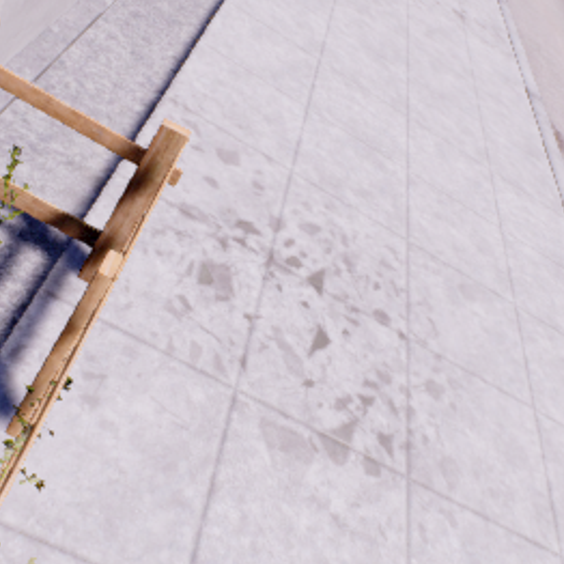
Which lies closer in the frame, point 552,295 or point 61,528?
point 61,528

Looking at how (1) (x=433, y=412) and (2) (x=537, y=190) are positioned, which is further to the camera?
(2) (x=537, y=190)

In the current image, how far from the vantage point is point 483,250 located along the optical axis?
22.8ft

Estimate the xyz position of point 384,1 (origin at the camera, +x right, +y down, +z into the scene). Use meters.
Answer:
(1.60, -4.44, 10.70)

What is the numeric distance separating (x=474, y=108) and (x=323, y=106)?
3434mm

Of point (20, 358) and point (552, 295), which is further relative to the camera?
point (552, 295)

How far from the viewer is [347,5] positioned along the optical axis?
9.63 m

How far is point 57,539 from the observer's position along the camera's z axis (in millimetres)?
3020

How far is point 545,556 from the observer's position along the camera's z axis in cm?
462

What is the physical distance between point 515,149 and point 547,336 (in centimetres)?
380

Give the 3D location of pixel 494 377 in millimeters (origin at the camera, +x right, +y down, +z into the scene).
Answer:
(1697, 757, 5619)

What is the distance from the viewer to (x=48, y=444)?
3.26m

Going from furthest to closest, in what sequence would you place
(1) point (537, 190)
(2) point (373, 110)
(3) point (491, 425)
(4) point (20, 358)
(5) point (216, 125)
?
(1) point (537, 190)
(2) point (373, 110)
(5) point (216, 125)
(3) point (491, 425)
(4) point (20, 358)

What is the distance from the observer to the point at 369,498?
4118mm

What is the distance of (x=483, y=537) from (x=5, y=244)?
11.3 ft

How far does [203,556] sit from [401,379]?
2130mm

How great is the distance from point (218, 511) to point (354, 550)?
2.72 ft

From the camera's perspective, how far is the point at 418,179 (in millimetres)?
7217

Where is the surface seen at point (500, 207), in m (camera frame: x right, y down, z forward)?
(2.48, -0.86, 7.89)

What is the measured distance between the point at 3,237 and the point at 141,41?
9.90 ft

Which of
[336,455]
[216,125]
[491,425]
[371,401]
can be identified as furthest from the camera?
[216,125]

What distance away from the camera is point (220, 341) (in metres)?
4.26

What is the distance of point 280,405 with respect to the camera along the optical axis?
4198 mm
